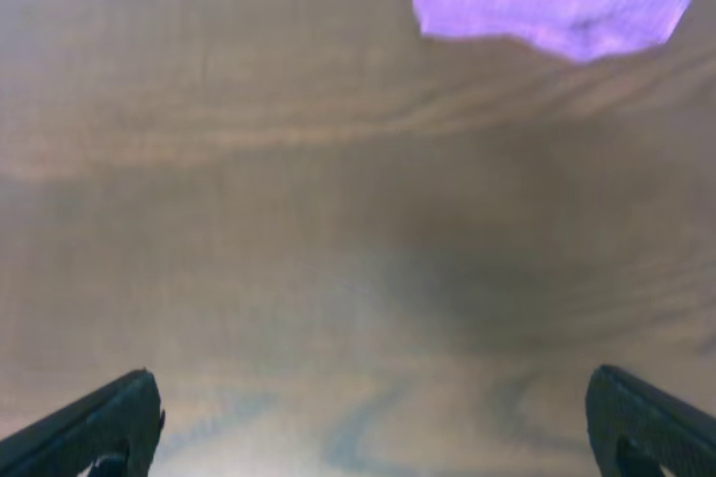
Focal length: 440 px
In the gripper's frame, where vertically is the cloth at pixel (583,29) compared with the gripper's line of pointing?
up: 8.1 centimetres

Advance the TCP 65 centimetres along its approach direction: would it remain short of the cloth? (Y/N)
N

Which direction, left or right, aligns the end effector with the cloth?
right

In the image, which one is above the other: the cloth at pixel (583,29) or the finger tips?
the cloth at pixel (583,29)

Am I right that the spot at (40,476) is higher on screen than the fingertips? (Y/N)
N

